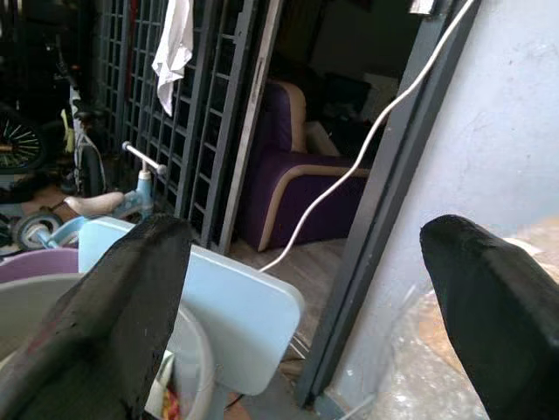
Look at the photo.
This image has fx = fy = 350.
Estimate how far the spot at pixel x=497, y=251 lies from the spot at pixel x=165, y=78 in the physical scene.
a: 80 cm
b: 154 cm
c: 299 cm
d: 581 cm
b: 154 cm
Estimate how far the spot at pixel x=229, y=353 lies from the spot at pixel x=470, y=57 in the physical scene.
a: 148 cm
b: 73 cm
b: 73 cm
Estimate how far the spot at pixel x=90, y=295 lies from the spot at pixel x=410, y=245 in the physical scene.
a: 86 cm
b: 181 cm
a: 86 cm
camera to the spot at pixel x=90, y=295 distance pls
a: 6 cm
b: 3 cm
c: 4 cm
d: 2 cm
a: 6 cm
